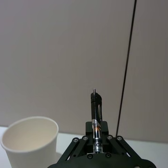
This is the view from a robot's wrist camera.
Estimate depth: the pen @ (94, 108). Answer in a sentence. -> The depth is 0.170m.
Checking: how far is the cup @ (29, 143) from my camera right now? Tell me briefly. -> Estimated at 0.268m.
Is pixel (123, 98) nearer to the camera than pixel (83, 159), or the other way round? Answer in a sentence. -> Pixel (83, 159) is closer to the camera.
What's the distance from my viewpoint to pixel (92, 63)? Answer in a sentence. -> The camera is 0.312m from pixel (92, 63).
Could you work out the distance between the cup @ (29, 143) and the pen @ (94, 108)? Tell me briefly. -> approx 0.174m
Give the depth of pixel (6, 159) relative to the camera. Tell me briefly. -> Somewhere near 0.319m.
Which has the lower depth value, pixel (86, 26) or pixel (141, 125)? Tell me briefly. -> Looks like pixel (86, 26).
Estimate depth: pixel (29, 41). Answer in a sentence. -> Pixel (29, 41) sits about 0.320m away.
